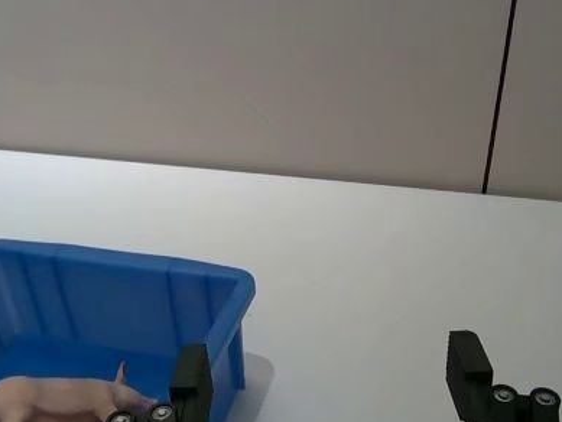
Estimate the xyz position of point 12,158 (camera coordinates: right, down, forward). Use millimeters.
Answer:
(-294, -58, 639)

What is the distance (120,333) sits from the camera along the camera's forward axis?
1.195 ft

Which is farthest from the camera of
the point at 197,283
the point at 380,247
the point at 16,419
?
the point at 380,247

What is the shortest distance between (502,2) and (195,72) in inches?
11.50

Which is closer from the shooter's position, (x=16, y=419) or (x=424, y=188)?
(x=16, y=419)

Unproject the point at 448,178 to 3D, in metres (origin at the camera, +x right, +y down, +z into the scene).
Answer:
(0.168, -0.032, 0.561)

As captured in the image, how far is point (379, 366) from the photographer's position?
360 millimetres

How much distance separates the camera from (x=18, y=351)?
374mm

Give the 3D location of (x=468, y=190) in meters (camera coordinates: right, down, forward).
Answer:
(0.189, -0.021, 0.562)

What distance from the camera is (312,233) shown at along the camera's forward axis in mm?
495

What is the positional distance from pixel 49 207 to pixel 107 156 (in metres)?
0.116

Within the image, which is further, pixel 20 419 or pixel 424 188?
pixel 424 188

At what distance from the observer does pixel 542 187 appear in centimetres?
54.1

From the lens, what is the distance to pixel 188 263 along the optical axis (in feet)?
1.088

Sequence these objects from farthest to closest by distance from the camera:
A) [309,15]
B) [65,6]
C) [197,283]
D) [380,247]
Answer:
[65,6] > [309,15] > [380,247] > [197,283]

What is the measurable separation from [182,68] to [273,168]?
0.446 ft

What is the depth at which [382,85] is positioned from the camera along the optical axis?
53.1cm

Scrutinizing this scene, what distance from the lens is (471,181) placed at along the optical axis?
1.826ft

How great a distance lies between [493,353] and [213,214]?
272 mm

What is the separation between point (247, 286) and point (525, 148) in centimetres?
34.1

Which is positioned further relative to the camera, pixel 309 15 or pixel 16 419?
pixel 309 15

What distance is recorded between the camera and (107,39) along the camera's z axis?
22.60 inches

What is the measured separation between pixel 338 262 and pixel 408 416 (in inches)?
6.15
